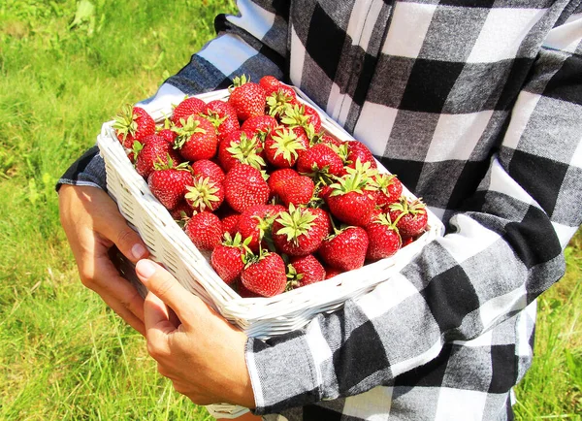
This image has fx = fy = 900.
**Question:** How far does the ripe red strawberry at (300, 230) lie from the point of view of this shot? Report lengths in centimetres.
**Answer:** 85.0 cm

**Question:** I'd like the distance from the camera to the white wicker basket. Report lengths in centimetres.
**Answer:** 85.4 cm

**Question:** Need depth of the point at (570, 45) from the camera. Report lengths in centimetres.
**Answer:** 86.6 cm

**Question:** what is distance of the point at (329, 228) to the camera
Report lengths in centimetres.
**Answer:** 90.1 cm

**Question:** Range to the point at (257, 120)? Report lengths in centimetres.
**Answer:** 96.5 cm

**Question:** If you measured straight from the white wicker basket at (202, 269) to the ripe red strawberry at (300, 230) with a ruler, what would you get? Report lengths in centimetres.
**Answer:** 10.0 cm

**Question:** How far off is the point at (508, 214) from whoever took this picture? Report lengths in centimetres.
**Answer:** 88.9 cm

